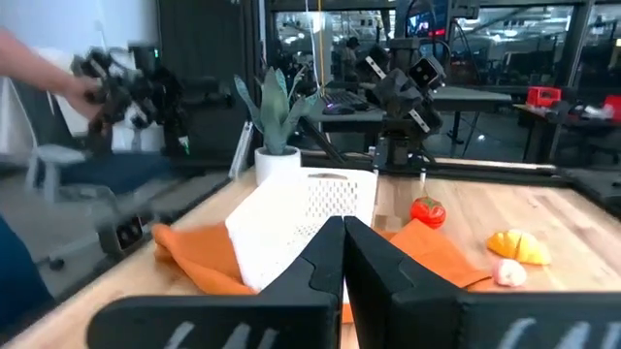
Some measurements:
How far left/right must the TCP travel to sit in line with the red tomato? Right: 6.2 inches
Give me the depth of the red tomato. 18.8 inches
